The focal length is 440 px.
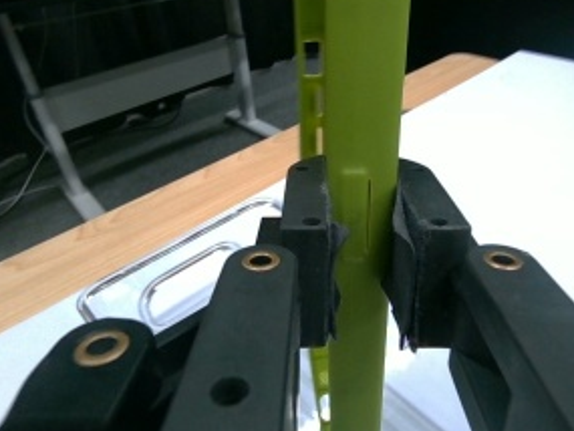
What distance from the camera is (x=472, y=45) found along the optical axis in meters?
1.171

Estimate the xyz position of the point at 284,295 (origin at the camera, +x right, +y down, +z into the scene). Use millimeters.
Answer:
(0, 12, 67)

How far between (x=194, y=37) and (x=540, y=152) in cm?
179.7

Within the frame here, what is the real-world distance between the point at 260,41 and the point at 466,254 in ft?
7.954

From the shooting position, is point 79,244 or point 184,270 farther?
point 79,244

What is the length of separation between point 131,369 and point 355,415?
6.6 cm

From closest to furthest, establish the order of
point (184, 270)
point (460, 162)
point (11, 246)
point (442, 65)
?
1. point (184, 270)
2. point (460, 162)
3. point (442, 65)
4. point (11, 246)

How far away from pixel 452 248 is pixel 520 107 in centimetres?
45.4

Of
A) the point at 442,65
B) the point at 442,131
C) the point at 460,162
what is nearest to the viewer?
the point at 460,162

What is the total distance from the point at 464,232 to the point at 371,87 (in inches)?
1.29

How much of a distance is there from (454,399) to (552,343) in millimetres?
172

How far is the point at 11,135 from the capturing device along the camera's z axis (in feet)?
5.415

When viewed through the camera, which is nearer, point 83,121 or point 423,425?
point 423,425

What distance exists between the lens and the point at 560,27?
3.027 feet

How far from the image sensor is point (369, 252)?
0.098 metres

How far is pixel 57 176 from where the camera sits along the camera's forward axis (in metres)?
1.751

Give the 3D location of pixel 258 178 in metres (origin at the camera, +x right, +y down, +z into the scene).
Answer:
(-0.025, -0.035, 0.414)

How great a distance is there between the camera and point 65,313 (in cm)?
28.2

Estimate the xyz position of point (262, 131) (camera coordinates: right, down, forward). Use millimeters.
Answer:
(-97, -350, 1842)

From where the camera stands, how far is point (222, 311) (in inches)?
2.56

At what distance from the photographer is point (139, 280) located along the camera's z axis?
0.970 ft

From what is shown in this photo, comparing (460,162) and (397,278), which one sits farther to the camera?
(460,162)

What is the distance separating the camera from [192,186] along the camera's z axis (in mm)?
414
